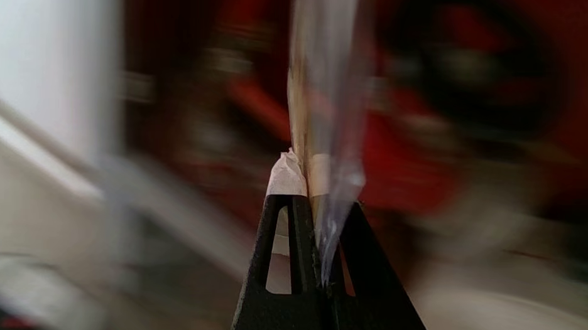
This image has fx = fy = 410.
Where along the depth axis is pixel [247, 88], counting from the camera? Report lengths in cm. Close to 34.3 cm.
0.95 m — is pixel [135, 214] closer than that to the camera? yep
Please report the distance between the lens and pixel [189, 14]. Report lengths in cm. Somewhere near 32.5 cm.
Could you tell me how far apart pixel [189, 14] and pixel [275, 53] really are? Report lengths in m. Estimated: 0.077 m.
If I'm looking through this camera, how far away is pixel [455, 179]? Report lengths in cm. Looks like 30.7 cm.
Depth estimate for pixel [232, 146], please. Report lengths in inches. Around 17.0 in.
